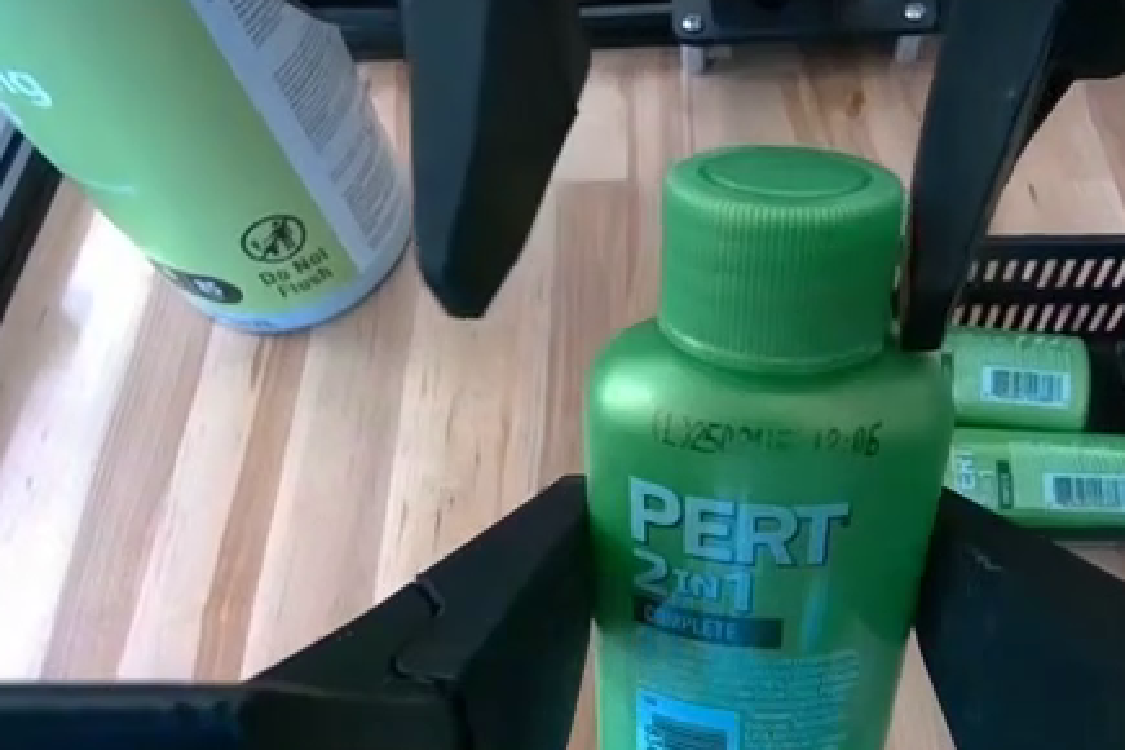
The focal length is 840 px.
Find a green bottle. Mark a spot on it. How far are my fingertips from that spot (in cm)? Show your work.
Where the fingertips would meet: pixel (755, 534), depth ≈ 11.0 cm
Green bottle: pixel (766, 417), depth ≈ 8.0 cm
Ahead = object depth − fingertip depth = 8.0 − 11.0 = -3.0 cm
Right of the fingertips ≈ -0.2 cm
Down from the fingertips ≈ -1.6 cm
Straight-line distance = √(ahead² + right² + down²) = √((-3.0)² + (-0.2)² + (-1.6)²) = 3.4 cm
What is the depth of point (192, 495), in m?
0.326
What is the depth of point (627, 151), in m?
0.401
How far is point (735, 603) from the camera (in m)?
0.087
